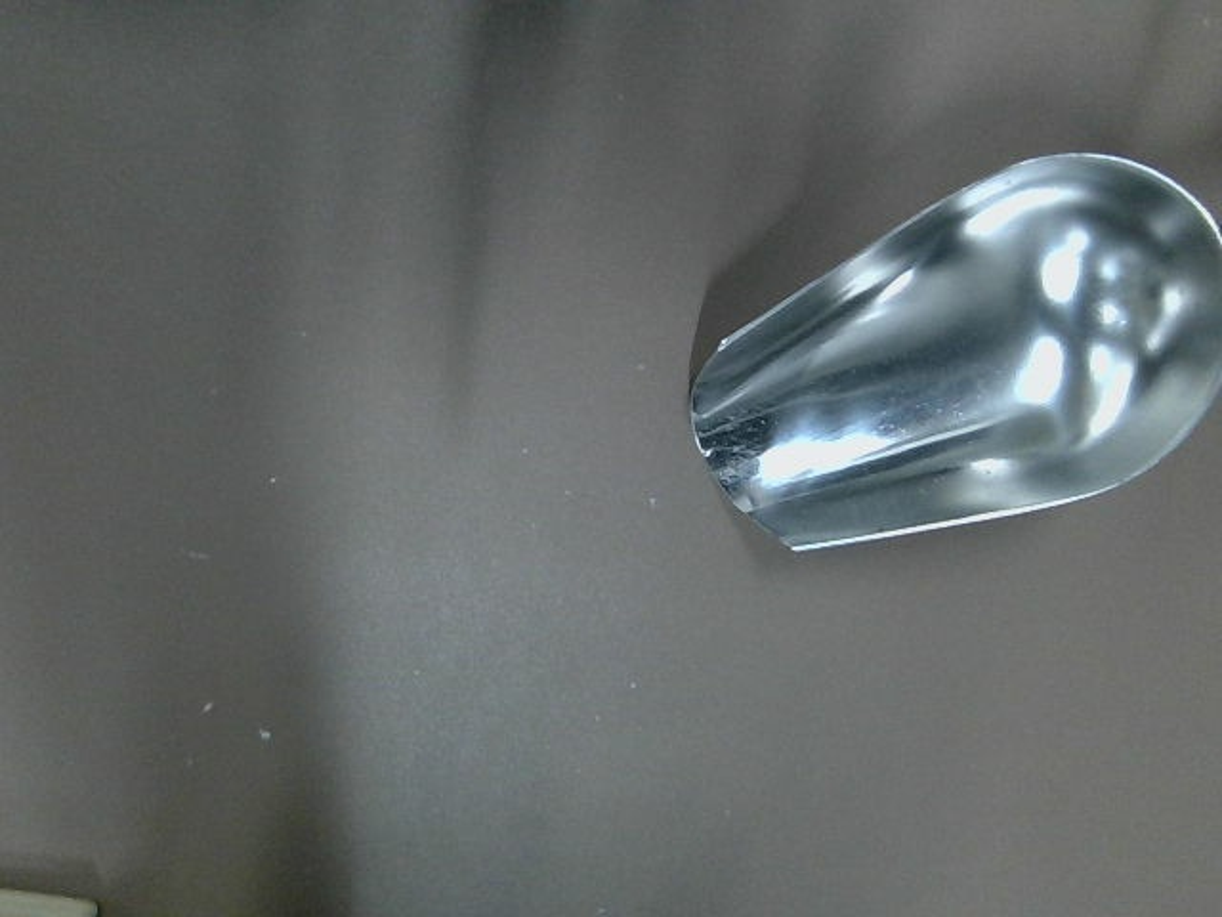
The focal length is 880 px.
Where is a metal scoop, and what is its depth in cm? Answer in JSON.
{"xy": [1016, 352], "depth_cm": 25.4}
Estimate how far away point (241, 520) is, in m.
0.264
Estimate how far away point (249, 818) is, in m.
0.285
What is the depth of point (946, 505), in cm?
26.6
